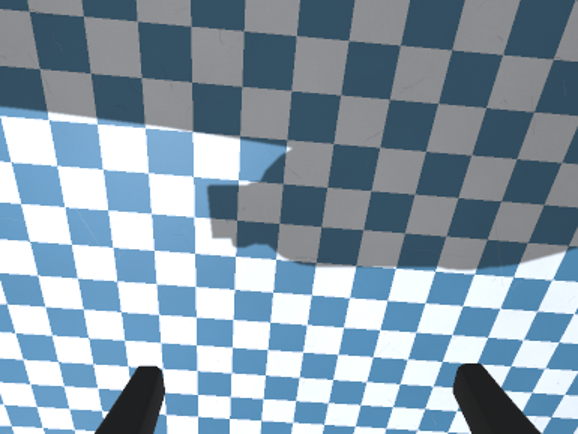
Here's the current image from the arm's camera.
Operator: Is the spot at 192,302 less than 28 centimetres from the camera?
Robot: yes
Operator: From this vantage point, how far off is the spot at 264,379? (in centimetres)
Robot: approx. 19.5 centimetres
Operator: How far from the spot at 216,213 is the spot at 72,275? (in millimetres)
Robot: approx. 65 millimetres
